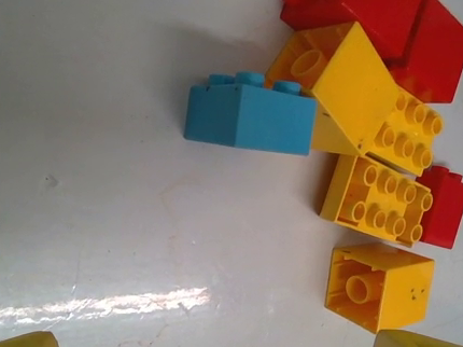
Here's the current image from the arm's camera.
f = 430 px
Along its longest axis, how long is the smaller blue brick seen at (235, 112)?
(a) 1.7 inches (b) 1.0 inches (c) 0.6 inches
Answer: (a)
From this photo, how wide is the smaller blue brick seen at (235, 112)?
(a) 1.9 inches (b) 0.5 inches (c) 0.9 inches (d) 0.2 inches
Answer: (c)
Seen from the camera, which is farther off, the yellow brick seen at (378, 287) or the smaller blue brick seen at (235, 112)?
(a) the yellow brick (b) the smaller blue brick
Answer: (a)
